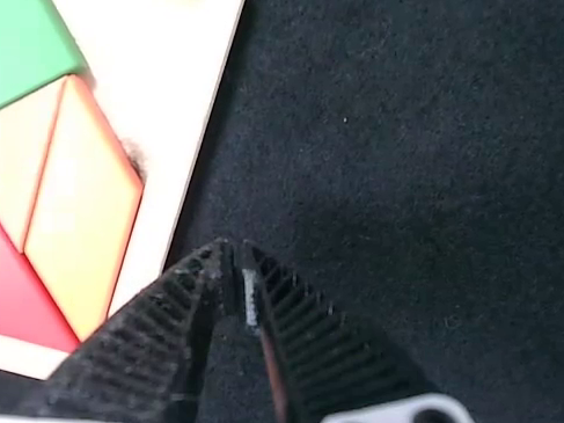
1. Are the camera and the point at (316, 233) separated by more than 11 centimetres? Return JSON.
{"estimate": true}
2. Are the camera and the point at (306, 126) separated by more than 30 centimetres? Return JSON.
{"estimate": false}
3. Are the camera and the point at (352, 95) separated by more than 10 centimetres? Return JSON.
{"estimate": true}
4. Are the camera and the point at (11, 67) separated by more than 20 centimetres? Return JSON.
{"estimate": false}
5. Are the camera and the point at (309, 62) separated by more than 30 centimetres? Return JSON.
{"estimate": false}
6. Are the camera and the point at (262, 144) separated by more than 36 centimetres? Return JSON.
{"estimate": false}
